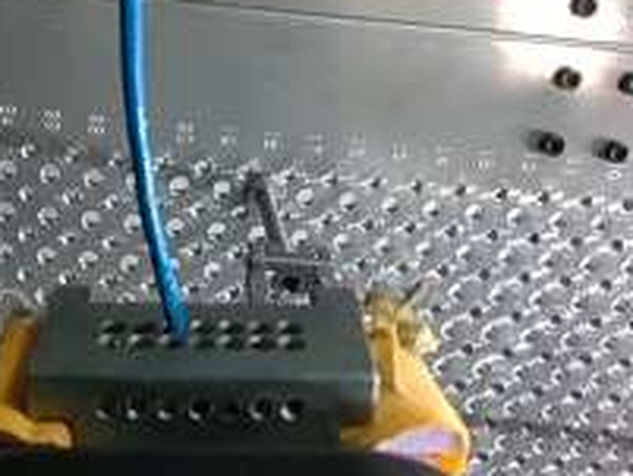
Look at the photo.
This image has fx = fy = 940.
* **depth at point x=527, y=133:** 18 in.
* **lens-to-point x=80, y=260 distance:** 17 in.
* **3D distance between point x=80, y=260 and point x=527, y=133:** 9 in.
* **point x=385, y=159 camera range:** 18 in.
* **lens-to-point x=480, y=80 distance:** 17 in.
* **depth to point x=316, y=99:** 17 in.
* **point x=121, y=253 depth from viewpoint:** 17 in.
